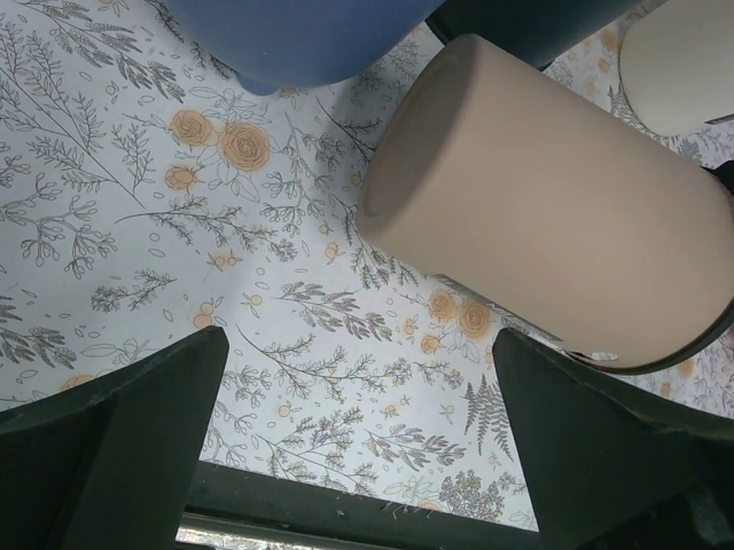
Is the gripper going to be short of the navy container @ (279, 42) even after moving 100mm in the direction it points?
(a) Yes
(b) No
a

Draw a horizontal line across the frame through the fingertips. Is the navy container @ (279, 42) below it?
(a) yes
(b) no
b

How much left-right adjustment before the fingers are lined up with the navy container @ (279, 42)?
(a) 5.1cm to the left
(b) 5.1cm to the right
a

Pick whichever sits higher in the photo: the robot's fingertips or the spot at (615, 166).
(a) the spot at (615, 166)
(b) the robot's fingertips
a

